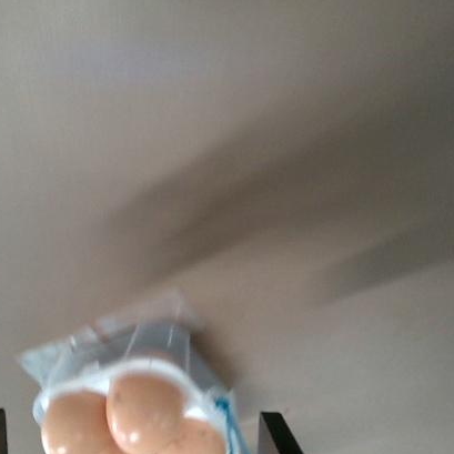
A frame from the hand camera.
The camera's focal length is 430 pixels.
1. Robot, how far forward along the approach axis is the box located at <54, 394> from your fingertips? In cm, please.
7.8
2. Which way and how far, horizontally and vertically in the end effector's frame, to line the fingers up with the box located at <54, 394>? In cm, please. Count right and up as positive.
-5.1, -2.3
